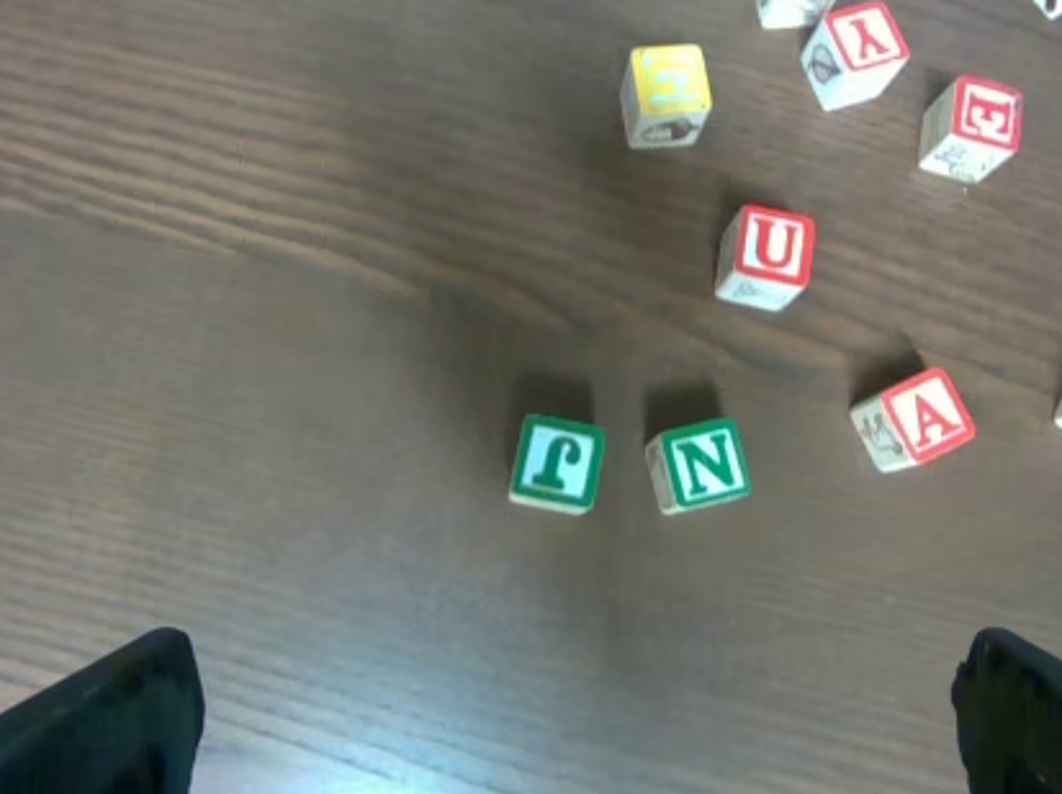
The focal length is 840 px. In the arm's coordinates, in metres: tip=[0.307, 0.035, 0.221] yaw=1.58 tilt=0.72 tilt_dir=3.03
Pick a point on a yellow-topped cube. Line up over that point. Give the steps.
Yellow-topped cube: pixel (664, 96)
Going straight down, the gripper lands at: (496, 626)
Error right in the picture ≈ 0.061 m
Error up in the picture ≈ 0.212 m
Picture right, in the arm's axes = (cos(yaw), sin(yaw)) = (cos(1.58), sin(1.58)) = (-0.009, 1.000)
Picture up, in the arm's axes = (-sin(yaw), cos(yaw)) = (-1.000, -0.009)
Move = error right × picture right + error up × picture up = 0.061 × (-0.009, 1.000) + 0.212 × (-1.000, -0.009) = (-0.213, 0.059) m
Goal = tip + move = (0.307, 0.035) + (-0.213, 0.059) = (0.094, 0.094) m
Distance to move = √((-0.213)² + 0.059²) = 0.221 m
Lined up before moving (within 0.02 m)? 0.221 ≥ 0.02, so no
